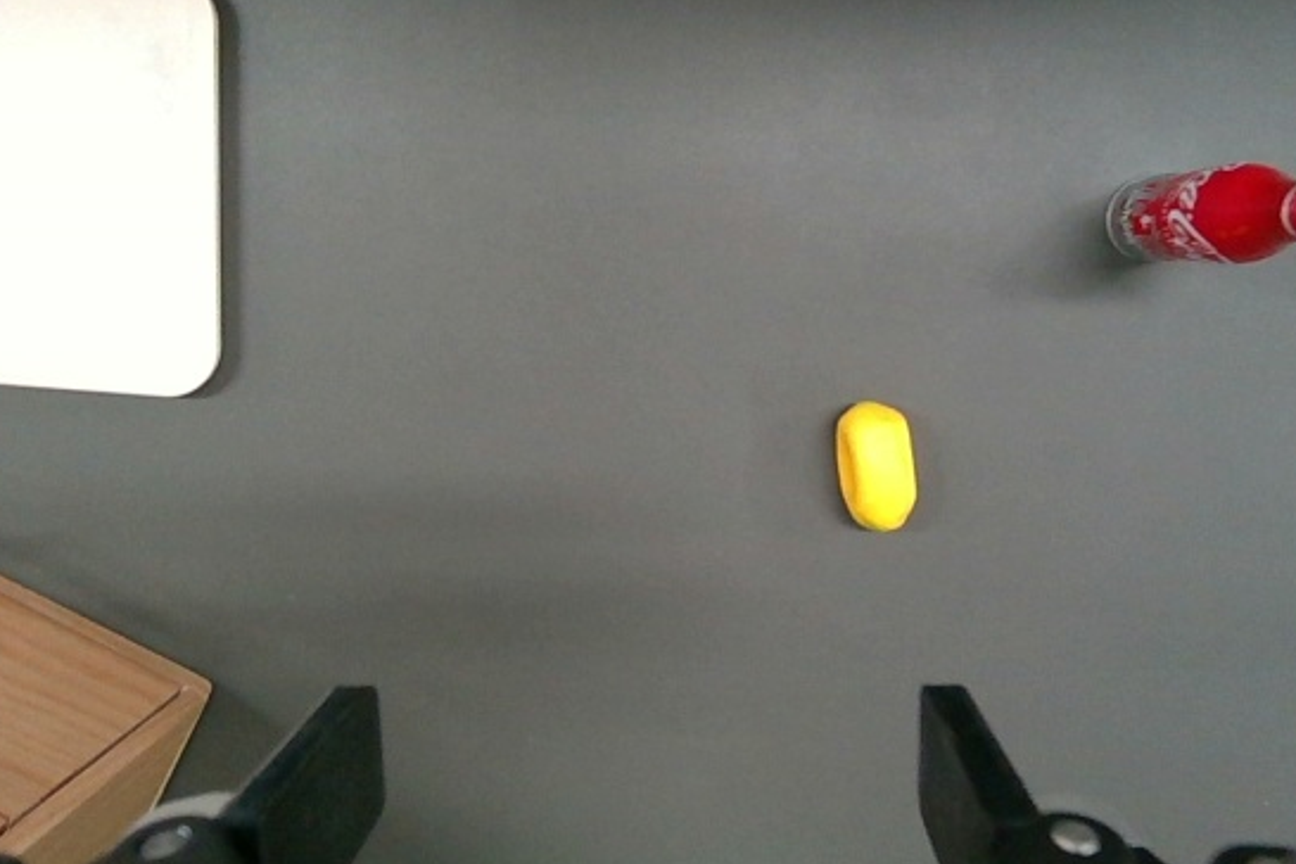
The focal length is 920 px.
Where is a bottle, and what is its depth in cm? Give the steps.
Location: (1240, 214)
Edge pixels: (1239, 164), (1239, 262)
Size in pixels = 262 − 164 = 98 px
True size ≈ 4.8 cm
Depth = focal length × true size / size in pixels = 920 × 4.8 / 98 = 45.1 cm
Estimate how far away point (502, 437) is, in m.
0.598
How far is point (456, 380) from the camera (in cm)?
59.2
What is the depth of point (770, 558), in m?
0.610
